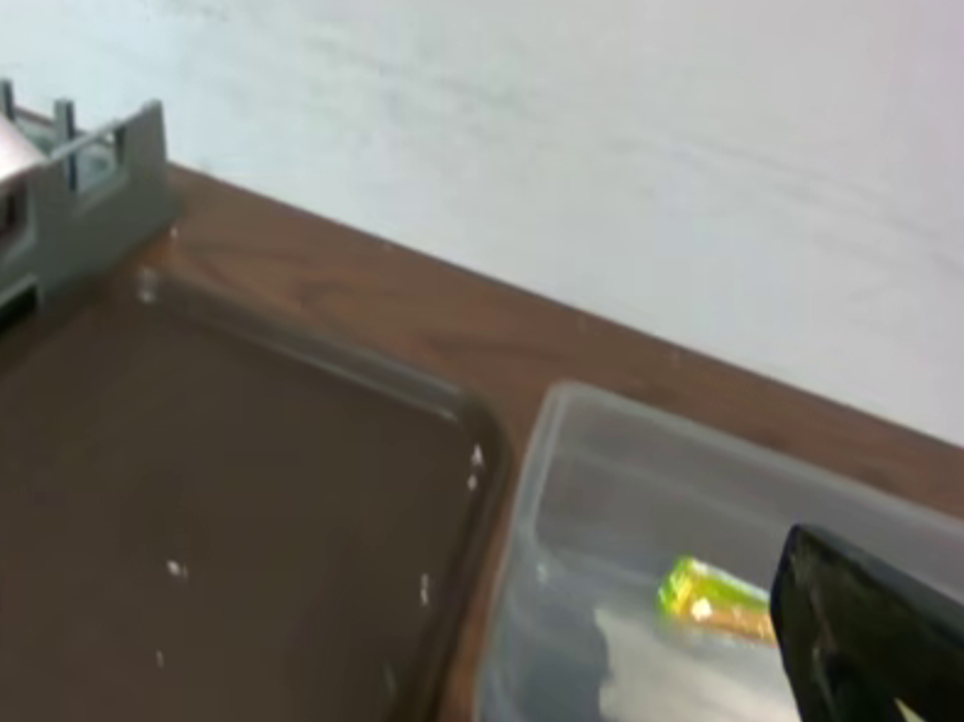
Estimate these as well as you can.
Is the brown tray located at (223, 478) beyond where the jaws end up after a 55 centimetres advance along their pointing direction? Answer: no
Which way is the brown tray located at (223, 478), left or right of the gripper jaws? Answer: left
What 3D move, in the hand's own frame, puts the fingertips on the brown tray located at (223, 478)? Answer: 8.1 centimetres left; 19.0 centimetres down; 27.4 centimetres forward
